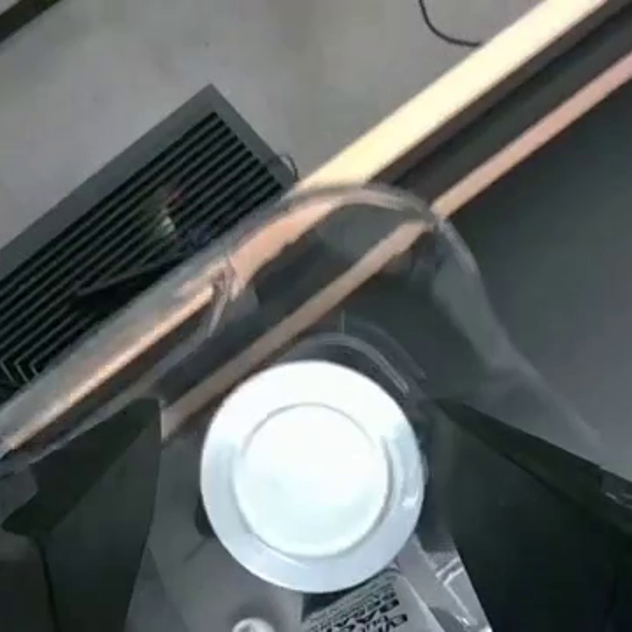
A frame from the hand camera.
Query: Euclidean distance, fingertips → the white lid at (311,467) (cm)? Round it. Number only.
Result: 2
